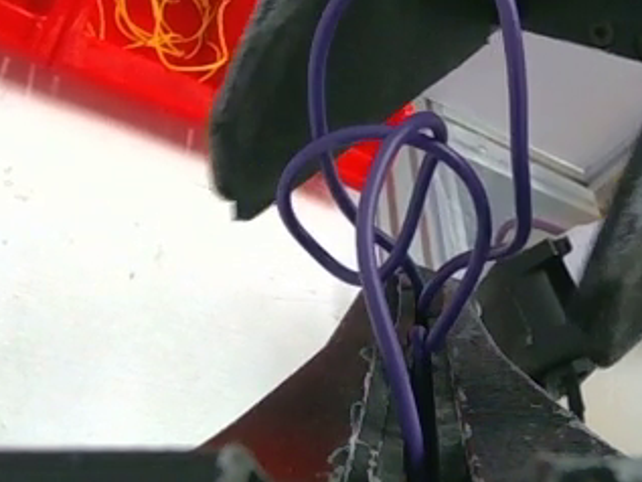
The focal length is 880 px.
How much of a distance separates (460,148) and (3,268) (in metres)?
0.452

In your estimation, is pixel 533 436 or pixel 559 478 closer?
pixel 559 478

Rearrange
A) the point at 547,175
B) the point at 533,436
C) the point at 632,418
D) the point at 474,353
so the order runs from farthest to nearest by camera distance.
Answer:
the point at 547,175, the point at 632,418, the point at 474,353, the point at 533,436

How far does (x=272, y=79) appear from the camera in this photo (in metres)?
0.111

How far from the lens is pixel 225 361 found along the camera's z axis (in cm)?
52.5

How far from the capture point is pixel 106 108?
58.4 cm

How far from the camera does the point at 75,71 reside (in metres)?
0.556

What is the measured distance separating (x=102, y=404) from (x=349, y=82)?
0.380 metres

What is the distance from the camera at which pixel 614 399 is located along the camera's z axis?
721 mm

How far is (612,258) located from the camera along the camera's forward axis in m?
0.092

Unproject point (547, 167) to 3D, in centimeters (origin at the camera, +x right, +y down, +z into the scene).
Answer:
(23.6, -7.8, 87.8)

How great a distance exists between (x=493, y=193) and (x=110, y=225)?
386 millimetres

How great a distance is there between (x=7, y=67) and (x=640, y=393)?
57.1cm

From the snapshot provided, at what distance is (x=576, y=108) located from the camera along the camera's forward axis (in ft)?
2.687

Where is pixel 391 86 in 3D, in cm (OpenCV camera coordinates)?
(1.1, -2.4, 13.3)

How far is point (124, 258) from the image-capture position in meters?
0.527

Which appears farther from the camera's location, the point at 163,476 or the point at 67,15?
the point at 67,15

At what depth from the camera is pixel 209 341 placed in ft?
1.731

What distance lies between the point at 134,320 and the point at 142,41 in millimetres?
202

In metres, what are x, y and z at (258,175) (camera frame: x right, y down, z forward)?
(-0.008, -0.009, 0.116)

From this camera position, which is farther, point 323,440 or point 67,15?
point 67,15

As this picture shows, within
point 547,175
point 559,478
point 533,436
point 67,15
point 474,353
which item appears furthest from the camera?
point 547,175

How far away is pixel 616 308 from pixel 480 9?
0.232ft
